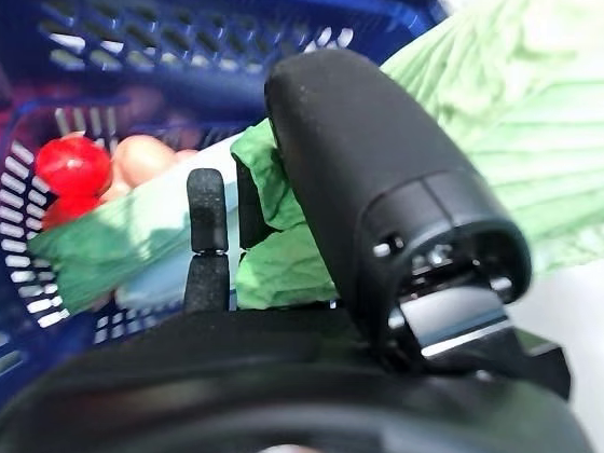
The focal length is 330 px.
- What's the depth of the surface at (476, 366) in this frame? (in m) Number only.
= 0.053
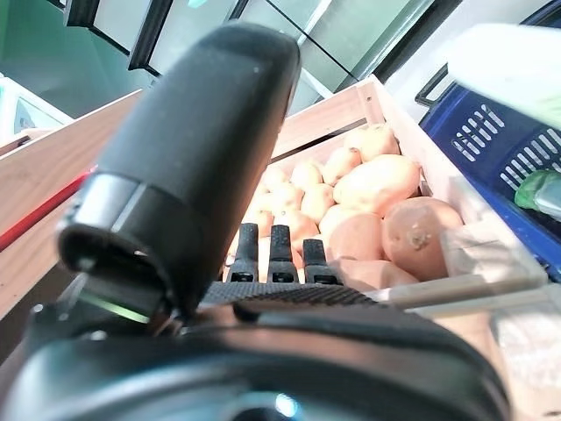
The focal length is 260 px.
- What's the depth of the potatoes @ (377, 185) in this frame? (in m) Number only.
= 0.281
